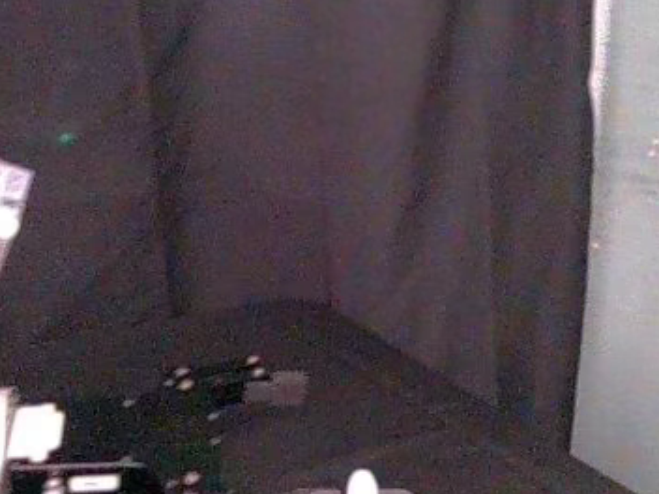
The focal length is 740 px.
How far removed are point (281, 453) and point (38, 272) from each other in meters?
0.364

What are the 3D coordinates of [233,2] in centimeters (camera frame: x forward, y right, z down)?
(76.9, -10.1, -25.7)

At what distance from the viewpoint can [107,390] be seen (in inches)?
27.19

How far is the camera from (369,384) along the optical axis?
0.690 metres

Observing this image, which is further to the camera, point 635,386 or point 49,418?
point 635,386

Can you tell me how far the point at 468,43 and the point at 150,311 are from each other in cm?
47.3

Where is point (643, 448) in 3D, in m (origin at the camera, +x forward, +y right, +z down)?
(0.882, 0.371, 0.239)

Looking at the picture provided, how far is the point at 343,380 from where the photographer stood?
699 mm

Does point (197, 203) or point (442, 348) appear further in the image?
point (442, 348)

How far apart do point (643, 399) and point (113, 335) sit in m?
0.613

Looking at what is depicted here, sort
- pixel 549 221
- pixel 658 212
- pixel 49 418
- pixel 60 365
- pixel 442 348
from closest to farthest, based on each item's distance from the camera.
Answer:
pixel 49 418, pixel 60 365, pixel 658 212, pixel 549 221, pixel 442 348

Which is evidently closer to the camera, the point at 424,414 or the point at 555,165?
the point at 424,414

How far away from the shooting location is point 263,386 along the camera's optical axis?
0.414 meters

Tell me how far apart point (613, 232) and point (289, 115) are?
40.5cm

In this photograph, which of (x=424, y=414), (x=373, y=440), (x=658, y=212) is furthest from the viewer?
(x=658, y=212)

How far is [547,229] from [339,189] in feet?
0.818

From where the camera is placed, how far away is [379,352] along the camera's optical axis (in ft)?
2.506

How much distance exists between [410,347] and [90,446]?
0.634m

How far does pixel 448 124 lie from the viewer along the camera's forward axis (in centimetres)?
86.4

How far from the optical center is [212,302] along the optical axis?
2.884ft

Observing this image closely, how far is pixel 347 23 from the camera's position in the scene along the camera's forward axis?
80.9 centimetres

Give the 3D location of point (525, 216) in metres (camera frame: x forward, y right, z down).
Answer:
(0.885, 0.233, -0.037)

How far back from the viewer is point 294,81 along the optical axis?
818 mm
